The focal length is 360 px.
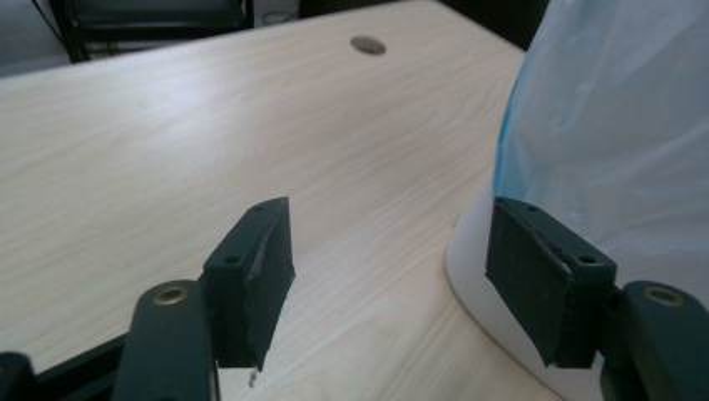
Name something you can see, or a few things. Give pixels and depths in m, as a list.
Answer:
- disc (368, 45): 0.484 m

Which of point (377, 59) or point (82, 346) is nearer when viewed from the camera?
point (82, 346)

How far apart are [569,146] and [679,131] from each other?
0.113 ft

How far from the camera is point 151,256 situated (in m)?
0.231

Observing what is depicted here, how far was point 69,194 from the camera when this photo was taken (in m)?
0.246

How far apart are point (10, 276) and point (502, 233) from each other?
262 millimetres

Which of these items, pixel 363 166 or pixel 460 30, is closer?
pixel 363 166

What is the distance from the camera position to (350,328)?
0.230 m

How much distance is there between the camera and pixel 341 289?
0.808ft

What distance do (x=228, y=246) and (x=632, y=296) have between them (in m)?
0.077

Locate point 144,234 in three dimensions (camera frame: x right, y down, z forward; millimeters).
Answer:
(-140, 23, 240)

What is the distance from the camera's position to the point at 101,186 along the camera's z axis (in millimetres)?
256

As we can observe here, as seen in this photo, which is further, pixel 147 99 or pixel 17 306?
pixel 147 99

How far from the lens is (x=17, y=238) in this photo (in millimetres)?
220

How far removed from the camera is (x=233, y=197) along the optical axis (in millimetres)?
275

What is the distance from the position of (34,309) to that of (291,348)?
0.142 m

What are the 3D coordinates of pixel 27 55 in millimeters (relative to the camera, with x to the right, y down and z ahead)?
(-1145, -508, 1263)

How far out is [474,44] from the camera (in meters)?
0.565
